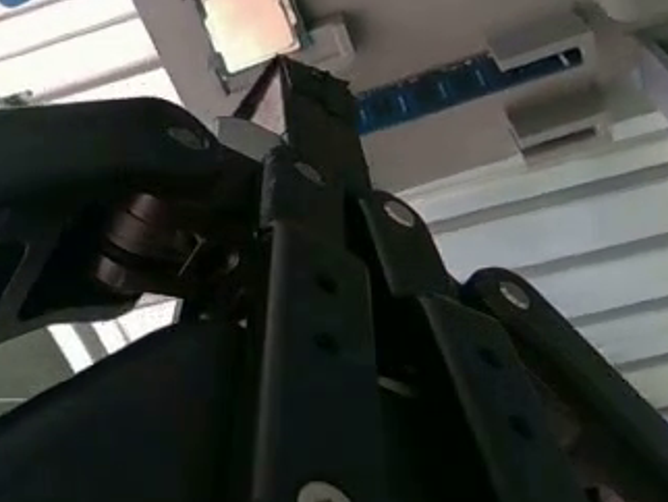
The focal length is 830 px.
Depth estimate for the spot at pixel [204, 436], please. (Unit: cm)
7.6 centimeters.
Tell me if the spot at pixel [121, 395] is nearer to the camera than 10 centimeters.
Yes.
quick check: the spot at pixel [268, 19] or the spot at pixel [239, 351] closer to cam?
The spot at pixel [239, 351].
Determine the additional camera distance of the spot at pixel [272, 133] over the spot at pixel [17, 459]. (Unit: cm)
6.7 centimeters.
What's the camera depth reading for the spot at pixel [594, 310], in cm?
43.1 centimeters.
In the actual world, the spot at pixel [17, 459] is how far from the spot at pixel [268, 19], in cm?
26.3 centimeters.
